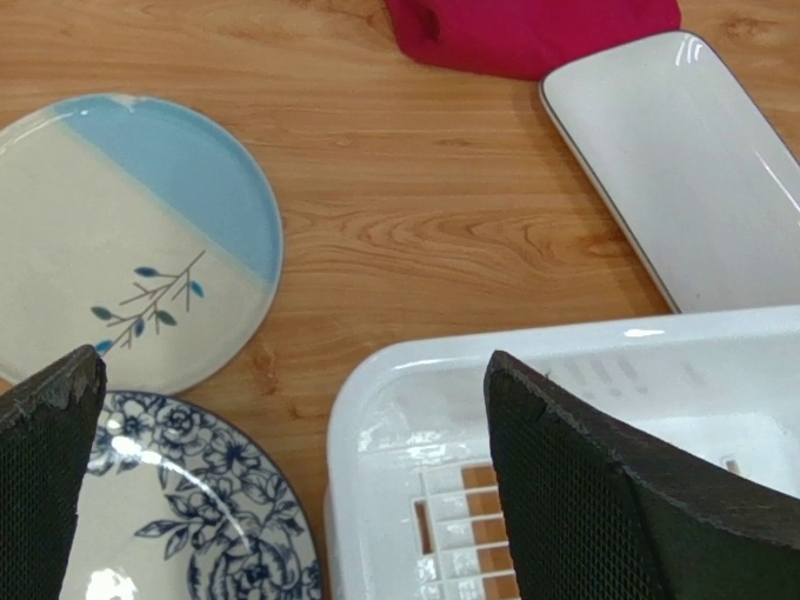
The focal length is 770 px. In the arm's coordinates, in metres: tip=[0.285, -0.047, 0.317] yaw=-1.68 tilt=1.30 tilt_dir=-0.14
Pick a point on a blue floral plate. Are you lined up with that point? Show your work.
Blue floral plate: at (178, 547)
Spot straight below the gripper: (227, 525)
Error right in the picture: about -0.026 m
Error up in the picture: about -0.012 m
Picture right, in the arm's axes = (cos(yaw), sin(yaw)) = (cos(-1.68), sin(-1.68)) = (-0.109, -0.994)
Picture up, in the arm's axes = (-sin(yaw), cos(yaw)) = (0.994, -0.109)
Move = error right * picture right + error up * picture up = -0.026 * (-0.109, -0.994) + (-0.012) * (0.994, -0.109) = (-0.009, 0.027) m
Target = tip + move = (0.285, -0.047) + (-0.009, 0.027) = (0.276, -0.020) m
Distance to move = sqrt((-0.009)^2 + 0.027^2) = 0.028 m
Lined up (within 0.02 m)? 0.028 >= 0.02, so no
